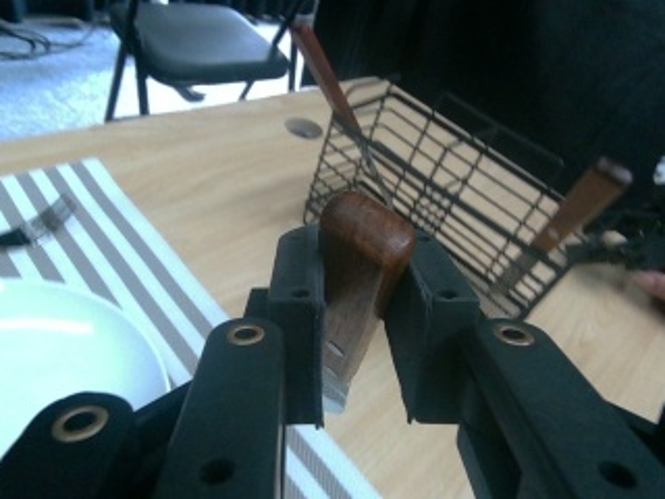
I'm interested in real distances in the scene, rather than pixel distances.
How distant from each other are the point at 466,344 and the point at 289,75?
122.1cm

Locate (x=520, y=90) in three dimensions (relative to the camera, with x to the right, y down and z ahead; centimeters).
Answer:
(56.2, -47.7, 137.4)

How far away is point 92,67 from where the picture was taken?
1683 millimetres

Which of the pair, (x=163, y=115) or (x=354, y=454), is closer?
(x=354, y=454)

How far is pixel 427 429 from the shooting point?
317mm

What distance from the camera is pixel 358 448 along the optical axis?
29.3 centimetres

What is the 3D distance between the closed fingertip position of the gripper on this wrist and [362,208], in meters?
0.03

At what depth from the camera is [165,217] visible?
392mm

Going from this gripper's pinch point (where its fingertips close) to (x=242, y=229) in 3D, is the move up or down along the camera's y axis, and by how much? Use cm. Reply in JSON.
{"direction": "up", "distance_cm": 2.5}

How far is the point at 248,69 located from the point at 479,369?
1114 mm

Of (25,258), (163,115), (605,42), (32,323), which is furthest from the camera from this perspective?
(605,42)

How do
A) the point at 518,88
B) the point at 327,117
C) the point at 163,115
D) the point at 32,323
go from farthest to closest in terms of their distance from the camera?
1. the point at 518,88
2. the point at 327,117
3. the point at 163,115
4. the point at 32,323

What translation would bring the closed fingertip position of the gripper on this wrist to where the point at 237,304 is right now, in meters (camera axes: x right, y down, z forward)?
(-0.078, 0.035, 0.234)

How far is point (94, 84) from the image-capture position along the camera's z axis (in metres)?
1.60

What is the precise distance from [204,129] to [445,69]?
123.0cm

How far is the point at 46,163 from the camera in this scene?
15.76 inches

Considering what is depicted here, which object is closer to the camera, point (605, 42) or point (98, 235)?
point (98, 235)

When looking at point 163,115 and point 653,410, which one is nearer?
point 653,410

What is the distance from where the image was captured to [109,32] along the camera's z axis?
1.91 metres

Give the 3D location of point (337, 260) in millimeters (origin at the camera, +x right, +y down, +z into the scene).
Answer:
(1, 2, 94)

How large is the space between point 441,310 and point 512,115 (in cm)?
149.8

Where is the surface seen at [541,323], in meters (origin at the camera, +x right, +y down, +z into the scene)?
(0.194, 0.069, 0.428)

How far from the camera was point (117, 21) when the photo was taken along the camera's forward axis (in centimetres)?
104.0

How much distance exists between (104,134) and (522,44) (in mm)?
1273

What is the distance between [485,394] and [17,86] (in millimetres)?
1874

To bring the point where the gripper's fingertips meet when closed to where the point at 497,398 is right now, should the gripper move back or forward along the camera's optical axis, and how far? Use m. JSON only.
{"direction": "back", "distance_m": 0.050}

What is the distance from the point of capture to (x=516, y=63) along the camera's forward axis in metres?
1.36
